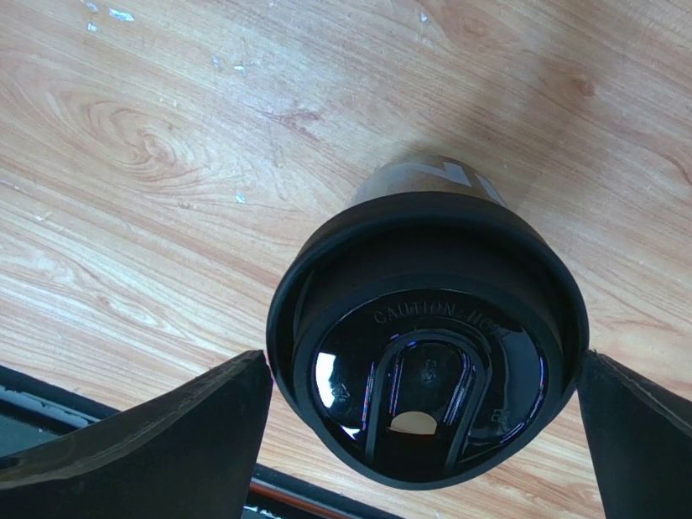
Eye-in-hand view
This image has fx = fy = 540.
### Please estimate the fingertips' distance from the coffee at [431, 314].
around 0.026 metres

